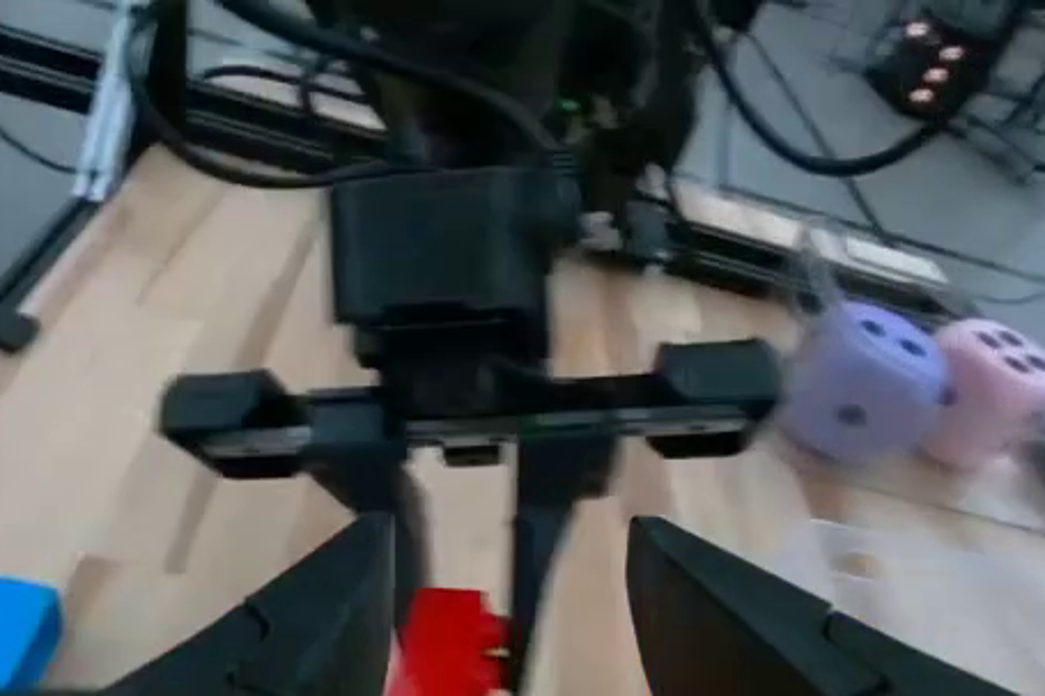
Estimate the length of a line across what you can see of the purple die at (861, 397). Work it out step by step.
Real size ≈ 10.6 cm
Endpoints: (840, 461), (890, 312)
Size in the image = √((890 − 840)² + (461 − 312)²) = 157 px
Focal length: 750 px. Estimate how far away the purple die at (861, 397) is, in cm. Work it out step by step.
Distance from the camera = focal length × real size / size in the image = 750 × 10.6 / 157 = 50.6 cm
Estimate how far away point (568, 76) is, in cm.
24.7
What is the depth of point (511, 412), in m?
0.223
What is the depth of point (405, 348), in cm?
21.6
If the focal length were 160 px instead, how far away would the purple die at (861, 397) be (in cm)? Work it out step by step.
Distance from the camera = focal length × real size / size in the image = 160 × 10.6 / 157 = 10.8 cm
